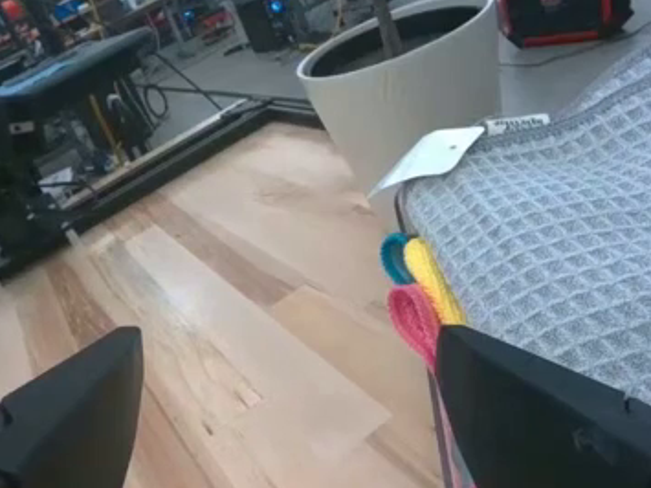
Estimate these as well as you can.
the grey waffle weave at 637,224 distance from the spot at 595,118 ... 6.7cm
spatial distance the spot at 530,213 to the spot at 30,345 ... 46.0cm
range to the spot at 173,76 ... 459.1cm
